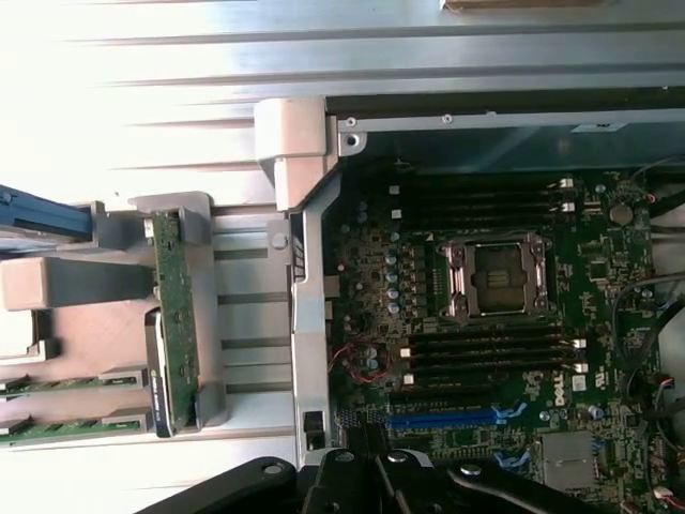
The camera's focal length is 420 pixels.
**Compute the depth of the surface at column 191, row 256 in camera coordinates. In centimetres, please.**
Roughly 37.0 centimetres.

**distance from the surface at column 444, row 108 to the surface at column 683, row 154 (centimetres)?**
Roughly 24.2 centimetres.

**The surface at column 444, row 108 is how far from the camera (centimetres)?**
Roughly 21.7 centimetres.

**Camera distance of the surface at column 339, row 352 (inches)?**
Roughly 14.0 inches.

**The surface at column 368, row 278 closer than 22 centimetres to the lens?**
No.

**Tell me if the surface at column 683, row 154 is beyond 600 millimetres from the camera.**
No.

